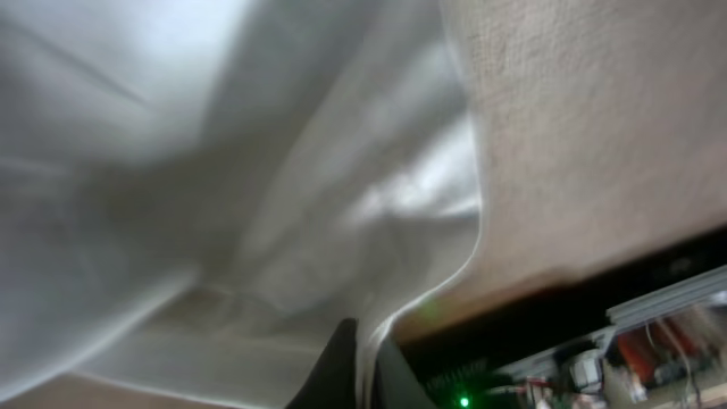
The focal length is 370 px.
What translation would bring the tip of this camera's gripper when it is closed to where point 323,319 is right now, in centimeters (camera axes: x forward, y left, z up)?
(7.6, 1.7, -1.9)

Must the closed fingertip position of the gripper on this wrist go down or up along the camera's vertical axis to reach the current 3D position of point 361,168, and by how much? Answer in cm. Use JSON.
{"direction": "up", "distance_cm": 4.6}

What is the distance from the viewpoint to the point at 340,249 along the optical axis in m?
0.14

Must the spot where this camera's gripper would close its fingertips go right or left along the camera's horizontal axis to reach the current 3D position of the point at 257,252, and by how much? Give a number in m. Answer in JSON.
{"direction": "left", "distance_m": 0.037}

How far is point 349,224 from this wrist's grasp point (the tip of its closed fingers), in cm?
4.7

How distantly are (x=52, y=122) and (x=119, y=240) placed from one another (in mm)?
45

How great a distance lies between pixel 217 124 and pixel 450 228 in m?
0.10

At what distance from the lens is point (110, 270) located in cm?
12.2

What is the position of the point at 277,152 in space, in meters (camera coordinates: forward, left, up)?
(0.105, 0.023, 0.014)

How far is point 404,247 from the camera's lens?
0.490 feet

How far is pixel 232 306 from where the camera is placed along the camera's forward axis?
0.500ft

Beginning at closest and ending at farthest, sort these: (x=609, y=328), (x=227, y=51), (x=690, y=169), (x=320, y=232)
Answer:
1. (x=227, y=51)
2. (x=320, y=232)
3. (x=690, y=169)
4. (x=609, y=328)

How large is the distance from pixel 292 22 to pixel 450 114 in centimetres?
5.0

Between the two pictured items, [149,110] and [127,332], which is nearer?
[149,110]

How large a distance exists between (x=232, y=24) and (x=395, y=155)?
0.06 metres

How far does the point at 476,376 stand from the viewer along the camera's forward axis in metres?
0.22

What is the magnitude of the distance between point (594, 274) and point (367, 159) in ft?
0.60

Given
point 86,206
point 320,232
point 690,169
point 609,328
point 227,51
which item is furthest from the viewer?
point 609,328

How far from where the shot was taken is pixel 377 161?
11.5 centimetres

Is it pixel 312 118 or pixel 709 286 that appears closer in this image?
pixel 312 118

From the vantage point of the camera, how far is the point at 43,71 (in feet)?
0.24

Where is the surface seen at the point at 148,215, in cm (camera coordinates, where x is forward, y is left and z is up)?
(11.1, 6.4, -0.4)

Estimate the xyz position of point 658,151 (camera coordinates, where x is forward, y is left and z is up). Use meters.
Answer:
(0.143, -0.117, 0.020)

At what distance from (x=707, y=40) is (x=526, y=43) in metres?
0.06

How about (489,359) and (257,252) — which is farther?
(489,359)

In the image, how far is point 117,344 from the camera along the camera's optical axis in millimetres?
149

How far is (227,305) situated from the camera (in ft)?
0.50
